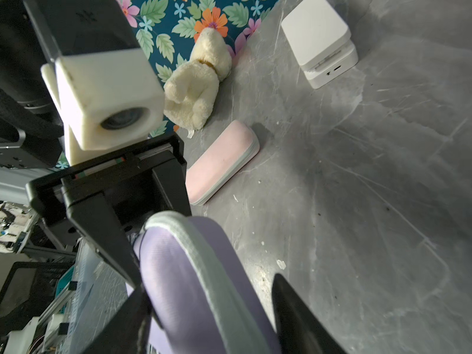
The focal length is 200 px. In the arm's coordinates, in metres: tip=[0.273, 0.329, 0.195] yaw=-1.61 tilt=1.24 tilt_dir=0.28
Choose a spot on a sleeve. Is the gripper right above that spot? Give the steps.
Sleeve: pixel (190, 275)
Where the gripper would land: (329, 312)
Gap right in the image ≈ 0.016 m (measured parallel to the ground, though from here the point appears left of the landing spot)
Gap up in the image ≈ -0.002 m
Image right, in the arm's axes = (cos(yaw), sin(yaw)) = (cos(-1.61), sin(-1.61)) = (-0.039, -0.999)
Image up, in the arm's axes = (-sin(yaw), cos(yaw)) = (0.999, -0.039)
Move = gap right × image right + gap up × image up = 0.016 × (-0.039, -0.999) + (-0.002) × (0.999, -0.039) = (-0.003, -0.016) m
Target = tip + move = (0.273, 0.329) + (-0.003, -0.016) = (0.270, 0.313) m
Distance to move = √((-0.003)² + (-0.016)²) = 0.016 m
Lined up (within 0.02 m)? 0.016 < 0.02, so yes
